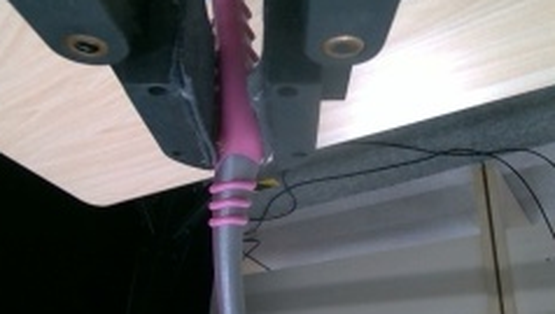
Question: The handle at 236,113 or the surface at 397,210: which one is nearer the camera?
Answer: the handle at 236,113

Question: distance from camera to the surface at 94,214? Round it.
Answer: 1.4 metres

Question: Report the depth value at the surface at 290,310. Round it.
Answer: 1.7 metres

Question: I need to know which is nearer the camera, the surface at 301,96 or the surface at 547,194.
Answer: the surface at 301,96

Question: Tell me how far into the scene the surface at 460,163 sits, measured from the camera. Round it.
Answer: 1.6 metres

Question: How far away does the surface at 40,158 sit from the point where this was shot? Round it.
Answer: 0.6 metres

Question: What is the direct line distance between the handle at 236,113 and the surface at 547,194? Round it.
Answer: 1.6 metres

